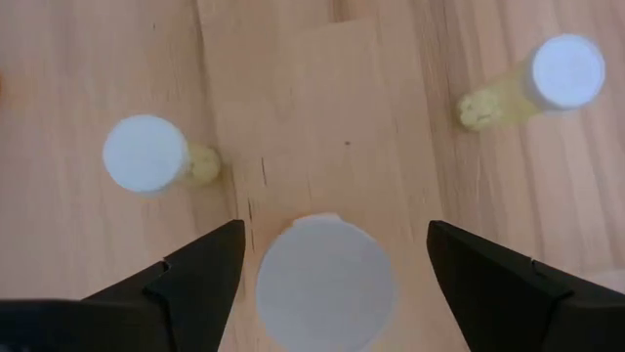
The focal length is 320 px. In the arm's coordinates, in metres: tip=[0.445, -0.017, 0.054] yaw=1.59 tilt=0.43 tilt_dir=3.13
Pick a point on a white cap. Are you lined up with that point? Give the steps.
White cap: at (324, 285)
Going straight down, the gripper lands at: (341, 233)
Gap right in the image: about -0.006 m
Gap up in the image: about -0.015 m
Image right, in the arm's axes = (cos(yaw), sin(yaw)) = (cos(1.59), sin(1.59)) = (-0.019, 1.000)
Image up, in the arm's axes = (-sin(yaw), cos(yaw)) = (-1.000, -0.019)
Move = gap right * image right + gap up * image up = -0.006 * (-0.019, 1.000) + (-0.015) * (-1.000, -0.019) = (0.015, -0.006) m
Target = tip + move = (0.445, -0.017) + (0.015, -0.006) = (0.460, -0.023) m
Distance to move = sqrt(0.015^2 + (-0.006)^2) = 0.016 m
Lined up (within 0.02 m)? 0.016 < 0.02, so yes
